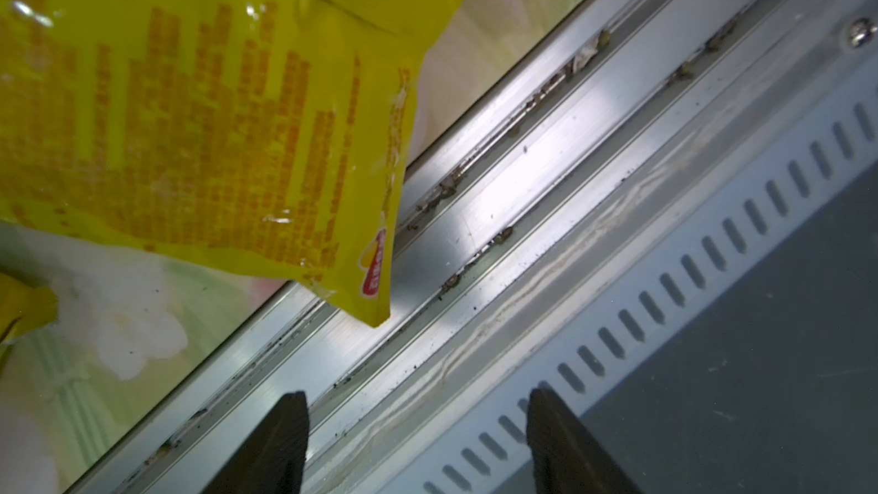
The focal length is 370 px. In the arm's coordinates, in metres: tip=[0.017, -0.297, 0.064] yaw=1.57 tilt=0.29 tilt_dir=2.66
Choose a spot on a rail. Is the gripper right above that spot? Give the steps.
Rail: at (496, 199)
Going straight down, the gripper lands at: (398, 302)
Offset right in the picture ≈ 0.040 m
Offset up in the picture ≈ 0.039 m
Picture right, in the arm's axes = (cos(yaw), sin(yaw)) = (cos(1.57), sin(1.57)) = (0.001, 1.000)
Picture up, in the arm's axes = (-sin(yaw), cos(yaw)) = (-1.000, 0.001)
Move = offset right · picture right + offset up · picture up = 0.040 · (0.001, 1.000) + 0.039 · (-1.000, 0.001) = (-0.039, 0.040) m
Goal = tip + move = (0.017, -0.297) + (-0.039, 0.040) = (-0.022, -0.257) m
Distance to move = √((-0.039)² + 0.040²) = 0.056 m
Lined up (within 0.02 m)? 0.056 ≥ 0.02, so no
